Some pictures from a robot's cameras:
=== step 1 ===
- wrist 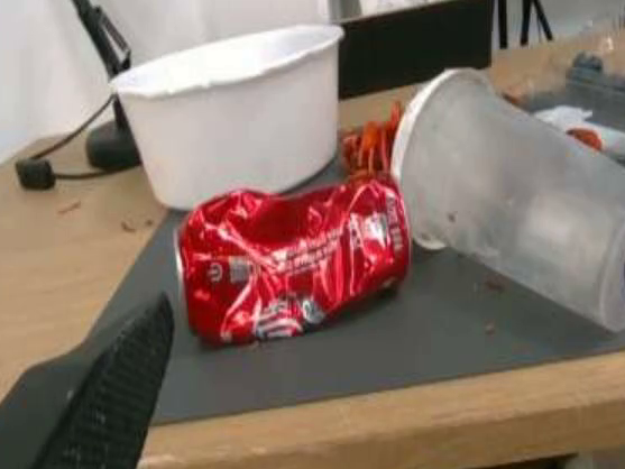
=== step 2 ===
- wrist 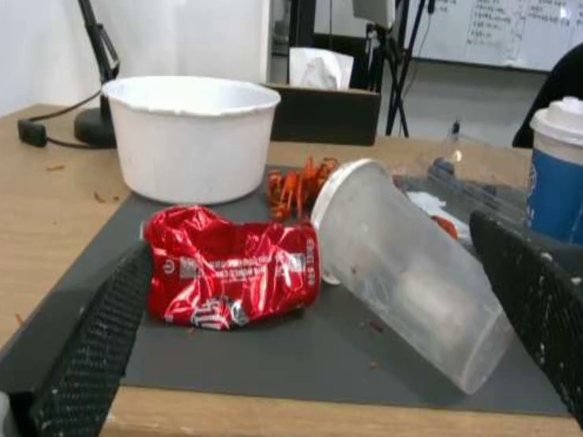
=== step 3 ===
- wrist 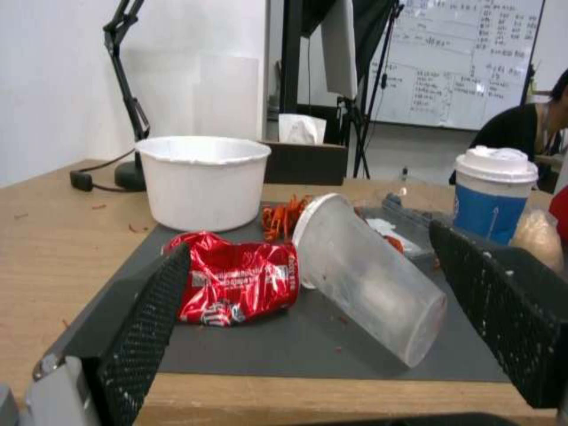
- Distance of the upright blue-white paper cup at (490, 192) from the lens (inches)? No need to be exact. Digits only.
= 13
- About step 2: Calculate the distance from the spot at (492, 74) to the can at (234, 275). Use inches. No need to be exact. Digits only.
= 116
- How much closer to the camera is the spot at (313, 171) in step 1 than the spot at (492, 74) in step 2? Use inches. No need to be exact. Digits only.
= 86
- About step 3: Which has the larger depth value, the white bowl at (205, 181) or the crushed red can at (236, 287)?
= white bowl
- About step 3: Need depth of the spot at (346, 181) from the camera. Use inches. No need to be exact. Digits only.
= 31
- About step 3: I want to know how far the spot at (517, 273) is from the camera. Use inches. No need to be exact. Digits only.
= 3
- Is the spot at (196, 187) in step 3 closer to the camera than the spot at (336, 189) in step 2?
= nope
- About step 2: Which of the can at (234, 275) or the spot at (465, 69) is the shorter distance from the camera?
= can at (234, 275)
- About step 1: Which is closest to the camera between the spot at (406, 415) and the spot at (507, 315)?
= spot at (406, 415)
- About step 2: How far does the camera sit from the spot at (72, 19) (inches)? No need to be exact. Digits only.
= 30
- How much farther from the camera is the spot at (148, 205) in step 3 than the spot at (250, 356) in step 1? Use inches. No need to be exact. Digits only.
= 9
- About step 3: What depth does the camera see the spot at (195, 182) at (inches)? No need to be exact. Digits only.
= 16
